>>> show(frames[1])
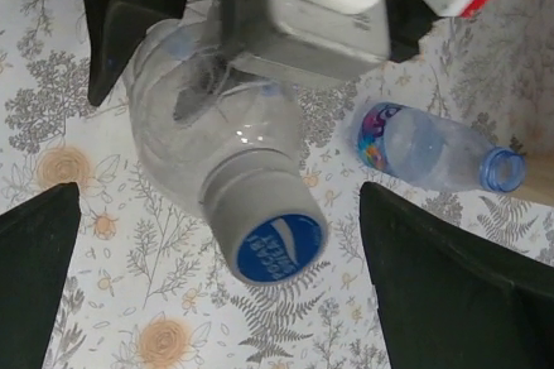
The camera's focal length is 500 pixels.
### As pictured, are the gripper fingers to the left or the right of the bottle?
left

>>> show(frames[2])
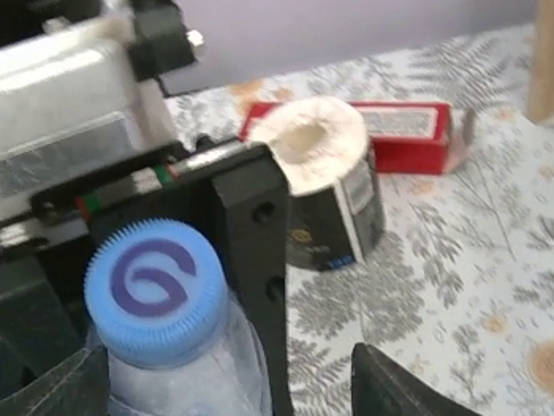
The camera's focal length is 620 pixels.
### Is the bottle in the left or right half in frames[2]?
left

